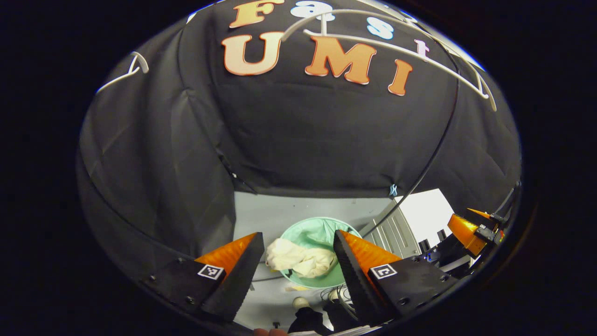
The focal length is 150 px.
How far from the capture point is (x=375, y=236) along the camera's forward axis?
0.754m

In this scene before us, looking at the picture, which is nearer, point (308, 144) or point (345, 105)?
point (345, 105)

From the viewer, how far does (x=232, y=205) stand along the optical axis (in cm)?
112.6

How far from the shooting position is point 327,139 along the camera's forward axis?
32.27 inches

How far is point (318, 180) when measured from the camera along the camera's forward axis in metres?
1.090

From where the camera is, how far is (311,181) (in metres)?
1.101

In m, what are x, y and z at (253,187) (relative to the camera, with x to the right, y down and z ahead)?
(-0.358, 0.160, 1.135)

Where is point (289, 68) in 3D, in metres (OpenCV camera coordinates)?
(-0.042, -0.516, 0.524)

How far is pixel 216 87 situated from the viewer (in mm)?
562

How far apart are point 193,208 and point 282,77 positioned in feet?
3.042

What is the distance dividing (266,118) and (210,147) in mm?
433

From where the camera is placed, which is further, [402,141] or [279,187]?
[279,187]

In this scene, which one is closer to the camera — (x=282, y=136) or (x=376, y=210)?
(x=282, y=136)

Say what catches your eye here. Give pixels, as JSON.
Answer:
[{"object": "cream garment", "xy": [301, 260]}, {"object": "mint-green laundry hamper", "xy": [313, 229]}, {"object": "bare white hanger", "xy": [396, 49]}]

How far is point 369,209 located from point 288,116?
3.800 feet

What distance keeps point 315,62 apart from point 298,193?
1045 mm

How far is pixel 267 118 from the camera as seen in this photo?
0.721m

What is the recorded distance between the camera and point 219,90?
0.577m
